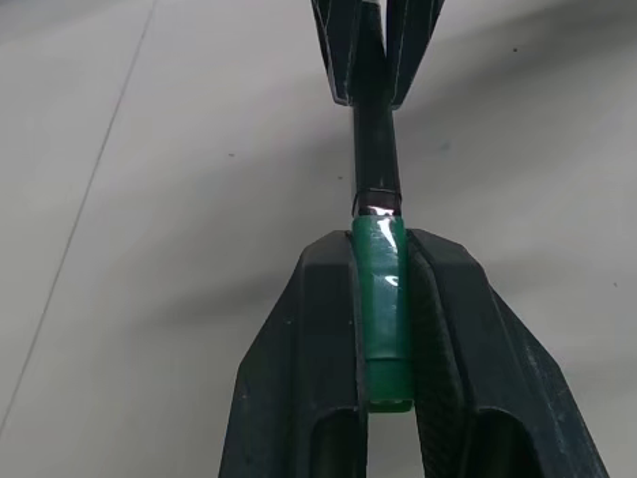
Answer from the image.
Query: Give me the range from the camera to the small green cap at pixel (380,312).
Result: approximately 3.4 in
Query: What's the depth of pixel (599,36) in this frame?
Result: approximately 9.6 in
Query: Assess if pixel (251,151) is at a larger distance from the camera than pixel (598,113). (Y/N)
Result: Y
Query: Kindly provide the distance between the small green cap at pixel (380,312) and pixel (251,151).
Result: approximately 8.2 in
